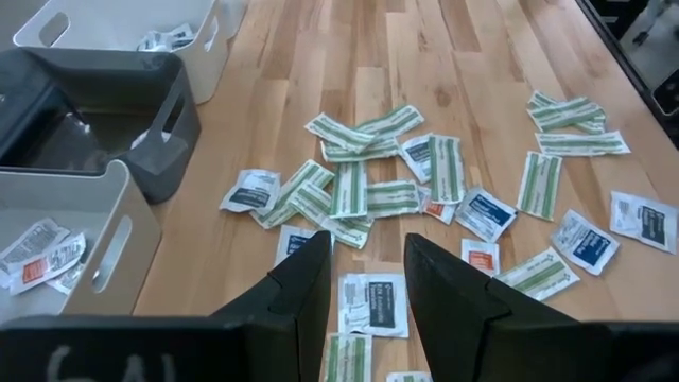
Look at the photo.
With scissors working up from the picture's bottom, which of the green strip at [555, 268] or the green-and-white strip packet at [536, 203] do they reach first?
the green strip
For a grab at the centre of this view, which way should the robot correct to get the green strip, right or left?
right
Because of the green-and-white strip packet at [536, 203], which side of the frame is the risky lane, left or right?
right
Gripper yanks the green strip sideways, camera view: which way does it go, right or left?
left
